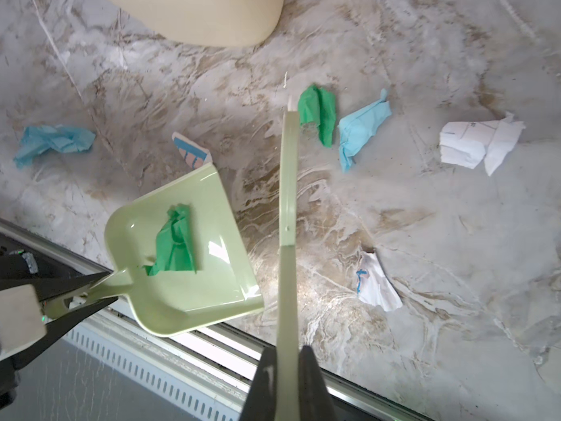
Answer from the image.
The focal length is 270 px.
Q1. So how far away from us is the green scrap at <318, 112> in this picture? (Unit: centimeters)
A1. 29.9cm

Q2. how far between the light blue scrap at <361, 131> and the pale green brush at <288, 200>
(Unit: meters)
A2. 0.197m

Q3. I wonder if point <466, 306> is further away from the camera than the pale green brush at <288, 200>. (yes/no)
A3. yes

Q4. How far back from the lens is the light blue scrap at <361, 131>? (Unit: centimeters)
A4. 28.3cm

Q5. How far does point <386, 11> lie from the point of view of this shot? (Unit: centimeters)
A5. 29.0cm

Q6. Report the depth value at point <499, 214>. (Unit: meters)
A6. 0.273m

